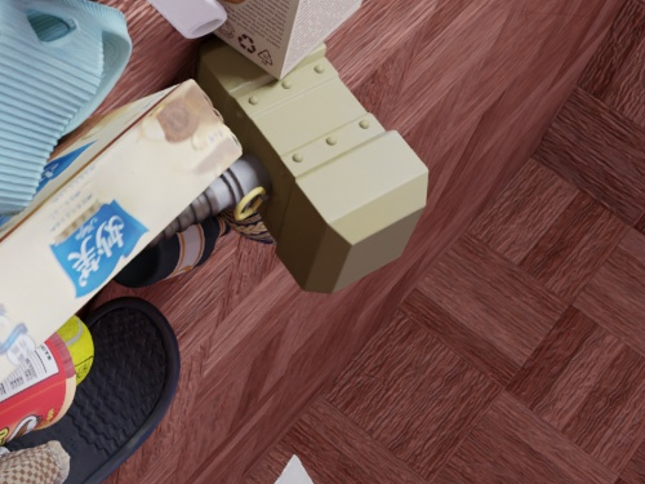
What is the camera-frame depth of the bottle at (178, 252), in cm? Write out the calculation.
Opposite edges: (117, 274), (227, 232)
Physical span across the line of sight ≈ 10.0 cm
Span in pixels = √((227 − 117)² + (274 − 232)²) = 118 px
Focal length ≈ 1180 px
Distance from the camera = focal length × physical span ÷ span in pixels = 1180 × 10.0 ÷ 118 = 100.0 cm
